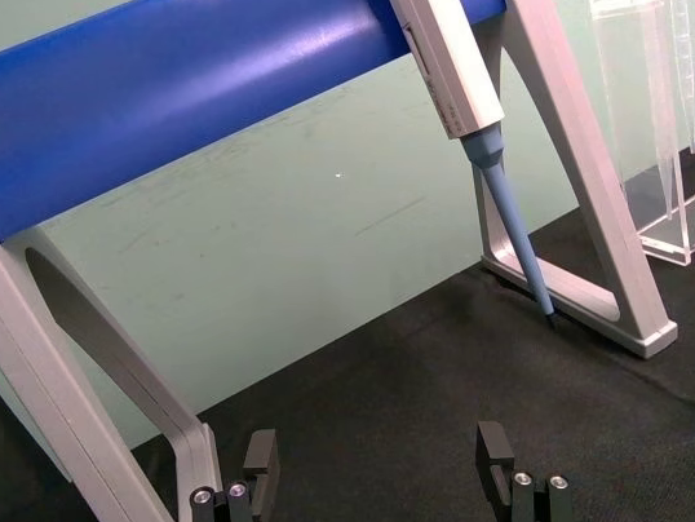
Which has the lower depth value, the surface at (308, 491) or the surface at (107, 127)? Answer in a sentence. That's the surface at (107, 127).
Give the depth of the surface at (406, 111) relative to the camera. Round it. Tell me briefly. Approximately 72 centimeters.
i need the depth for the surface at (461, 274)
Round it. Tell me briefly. Roughly 44 centimeters from the viewpoint.
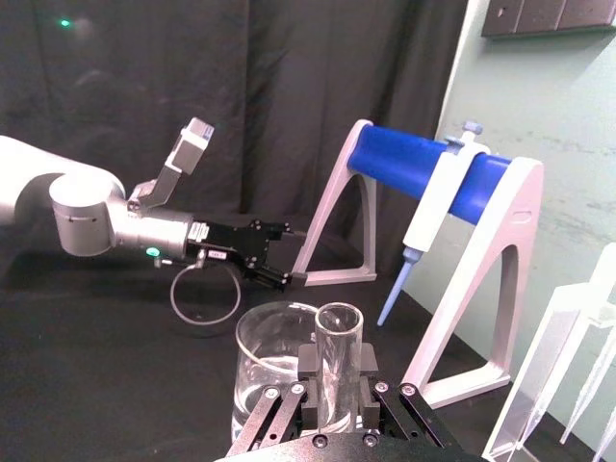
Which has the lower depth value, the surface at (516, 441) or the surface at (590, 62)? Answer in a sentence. That's the surface at (516, 441).
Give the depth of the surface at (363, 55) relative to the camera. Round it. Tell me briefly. Approximately 89 centimeters.
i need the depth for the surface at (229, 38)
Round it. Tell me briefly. Roughly 79 centimeters from the viewpoint.
